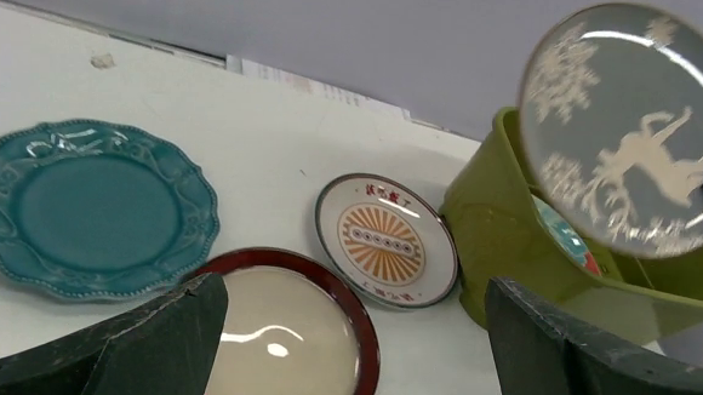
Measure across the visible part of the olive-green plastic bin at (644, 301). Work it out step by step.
Physical size ≈ 35.8 cm
Edge pixels: (450, 185), (670, 333)
Size in the image = √((670 - 450)² + (333 - 185)²) = 265 px
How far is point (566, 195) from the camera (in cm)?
35.9
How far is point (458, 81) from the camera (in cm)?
82.7
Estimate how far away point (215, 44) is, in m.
0.678
